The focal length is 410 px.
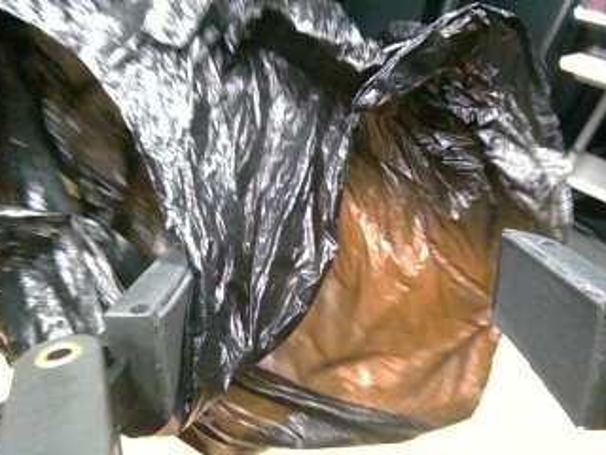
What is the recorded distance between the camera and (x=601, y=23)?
140.3cm

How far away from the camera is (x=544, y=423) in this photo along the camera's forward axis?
308mm

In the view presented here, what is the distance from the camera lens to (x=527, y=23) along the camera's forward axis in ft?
4.85

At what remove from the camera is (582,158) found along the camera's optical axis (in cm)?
162.9

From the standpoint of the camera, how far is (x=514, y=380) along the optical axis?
1.109 ft

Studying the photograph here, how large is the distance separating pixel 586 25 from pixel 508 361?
1685 mm

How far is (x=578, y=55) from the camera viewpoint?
4.358 ft

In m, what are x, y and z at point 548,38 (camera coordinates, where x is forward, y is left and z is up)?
(1.437, -0.892, 0.686)

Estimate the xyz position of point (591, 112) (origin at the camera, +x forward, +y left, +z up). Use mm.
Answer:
(1629, -1198, 476)

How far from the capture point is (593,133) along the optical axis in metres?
1.64

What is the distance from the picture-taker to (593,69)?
4.038 feet

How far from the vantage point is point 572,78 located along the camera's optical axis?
1639mm

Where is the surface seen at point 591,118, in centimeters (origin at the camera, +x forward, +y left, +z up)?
(149.3, -109.8, 41.5)
